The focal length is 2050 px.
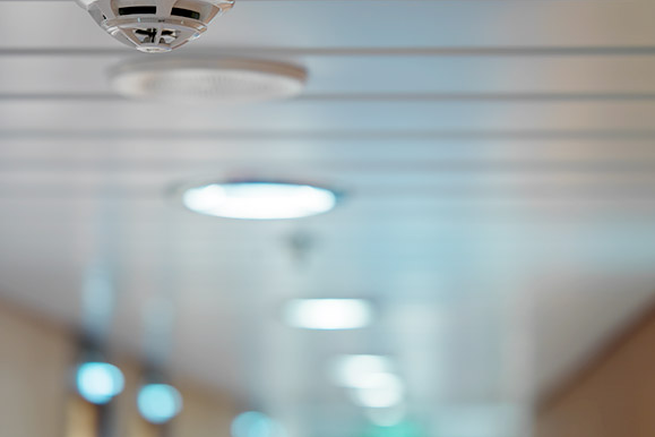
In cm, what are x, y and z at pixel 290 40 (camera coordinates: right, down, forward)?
(-7, -32, 369)

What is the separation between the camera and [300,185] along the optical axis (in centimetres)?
570

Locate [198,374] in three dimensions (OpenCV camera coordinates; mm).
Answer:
(-1090, 1314, 17357)

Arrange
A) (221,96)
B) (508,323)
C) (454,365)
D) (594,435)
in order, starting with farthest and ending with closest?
(454,365) → (594,435) → (508,323) → (221,96)

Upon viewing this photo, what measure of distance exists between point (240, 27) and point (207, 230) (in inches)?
128

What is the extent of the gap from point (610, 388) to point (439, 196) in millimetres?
6687

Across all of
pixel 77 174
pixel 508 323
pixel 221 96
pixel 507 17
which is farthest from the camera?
pixel 508 323

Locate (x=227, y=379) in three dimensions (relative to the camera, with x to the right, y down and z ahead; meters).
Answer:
(-0.89, 1.44, 18.39)

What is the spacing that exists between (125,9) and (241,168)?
274 cm

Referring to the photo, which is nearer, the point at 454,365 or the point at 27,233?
the point at 27,233

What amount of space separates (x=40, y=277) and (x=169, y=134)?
12.7 ft

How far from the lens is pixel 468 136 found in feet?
16.0

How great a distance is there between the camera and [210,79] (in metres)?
4.01

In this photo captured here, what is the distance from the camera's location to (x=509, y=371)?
53.9ft

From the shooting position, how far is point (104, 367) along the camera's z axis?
543 inches

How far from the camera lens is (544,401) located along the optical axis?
1907cm

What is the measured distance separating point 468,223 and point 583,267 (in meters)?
1.47

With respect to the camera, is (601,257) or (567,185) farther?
(601,257)

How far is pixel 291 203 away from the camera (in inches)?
230

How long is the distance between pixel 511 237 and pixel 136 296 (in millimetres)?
2939

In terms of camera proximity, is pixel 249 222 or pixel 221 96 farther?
pixel 249 222

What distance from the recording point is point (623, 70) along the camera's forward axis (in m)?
4.02

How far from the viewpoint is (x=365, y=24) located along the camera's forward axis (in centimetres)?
354
